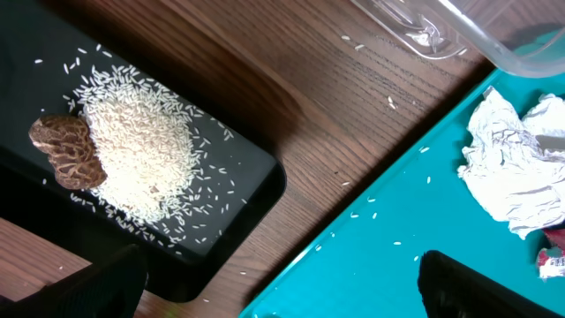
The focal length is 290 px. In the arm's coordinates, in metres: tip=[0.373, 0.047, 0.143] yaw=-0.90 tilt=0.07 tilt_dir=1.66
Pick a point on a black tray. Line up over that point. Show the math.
Black tray: at (38, 36)
Spot straight below the gripper: (293, 127)
Gap right in the picture ≈ -0.193 m
Gap up in the picture ≈ 0.065 m
Picture right, in the arm's axes = (cos(yaw), sin(yaw)) = (cos(-0.90), sin(-0.90)) = (0.622, -0.783)
Picture up, in the arm's axes = (-sin(yaw), cos(yaw)) = (0.783, 0.622)
Move = gap right × picture right + gap up × picture up = -0.193 × (0.622, -0.783) + 0.065 × (0.783, 0.622) = (-0.069, 0.192) m
Goal = tip + move = (0.373, 0.047) + (-0.069, 0.192) = (0.304, 0.239) m
Length of the move = √((-0.069)² + 0.192²) = 0.204 m
Lined up before moving (within 0.02 m)? 0.204 ≥ 0.02, so no
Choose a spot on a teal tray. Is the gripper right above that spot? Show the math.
Teal tray: at (350, 277)
Spot straight below the gripper: (293, 127)
Gap right in the picture ≈ 0.062 m
Gap up in the picture ≈ -0.158 m
Picture right, in the arm's axes = (cos(yaw), sin(yaw)) = (cos(-0.90), sin(-0.90)) = (0.622, -0.783)
Picture up, in the arm's axes = (-sin(yaw), cos(yaw)) = (0.783, 0.622)
Move = gap right × picture right + gap up × picture up = 0.062 × (0.622, -0.783) + (-0.158) × (0.783, 0.622) = (-0.085, -0.147) m
Goal = tip + move = (0.373, 0.047) + (-0.085, -0.147) = (0.288, -0.100) m
Length of the move = √((-0.085)² + (-0.147)²) = 0.170 m
Lined up (within 0.02 m)? 0.170 ≥ 0.02, so no
